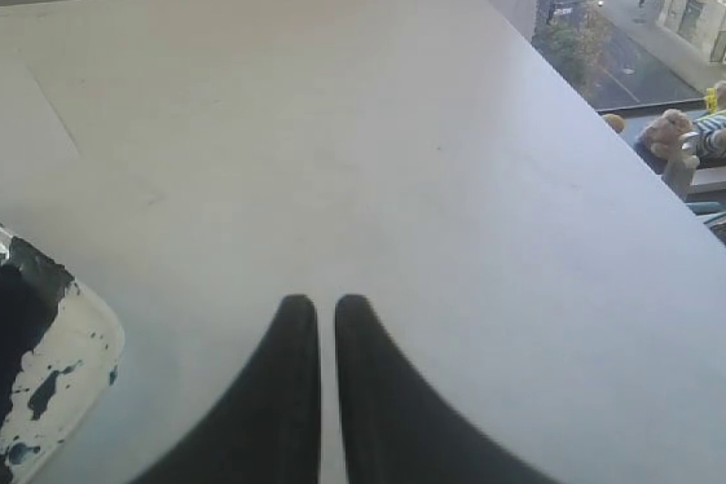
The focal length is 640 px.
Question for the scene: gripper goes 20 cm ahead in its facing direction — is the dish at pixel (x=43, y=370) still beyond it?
no
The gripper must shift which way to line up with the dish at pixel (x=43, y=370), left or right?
left
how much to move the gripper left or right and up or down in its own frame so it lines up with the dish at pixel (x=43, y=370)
12.7 cm left and 11.9 cm down
